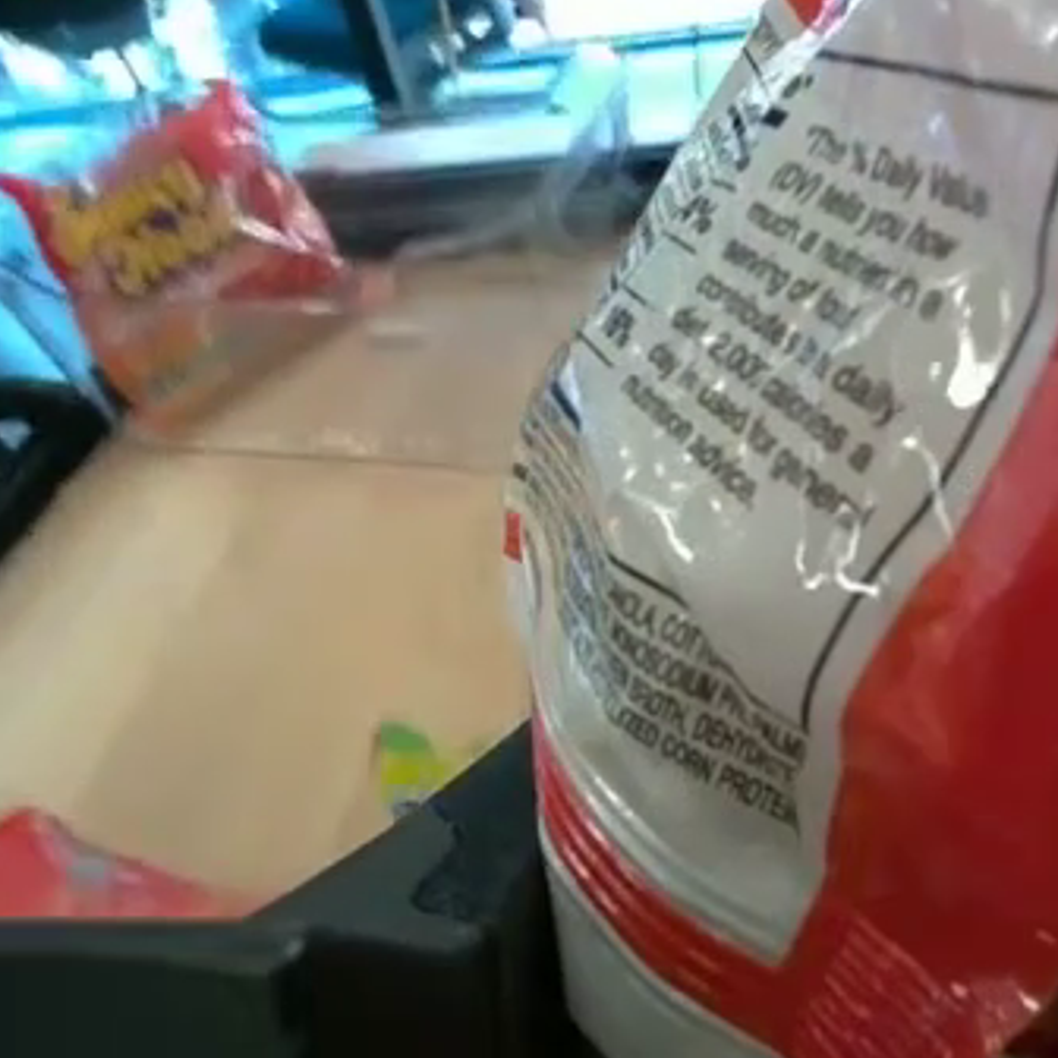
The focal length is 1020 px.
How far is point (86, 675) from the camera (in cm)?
36.5
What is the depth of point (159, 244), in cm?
43.4
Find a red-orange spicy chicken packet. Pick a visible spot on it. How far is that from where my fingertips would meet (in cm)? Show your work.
Where the fingertips would meet: pixel (774, 715), depth ~ 11.0 cm
Red-orange spicy chicken packet: pixel (184, 231), depth ~ 44.0 cm
Ahead = object depth - fingertip depth = 44.0 - 11.0 = 33.0 cm
Right of the fingertips ~ -22.5 cm
Down from the fingertips ~ -15.2 cm
Total distance = sqrt(ahead**2 + right**2 + down**2) = sqrt(33.0**2 + (-22.5)**2 + (-15.2)**2) = 42.7 cm
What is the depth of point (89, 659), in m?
0.372
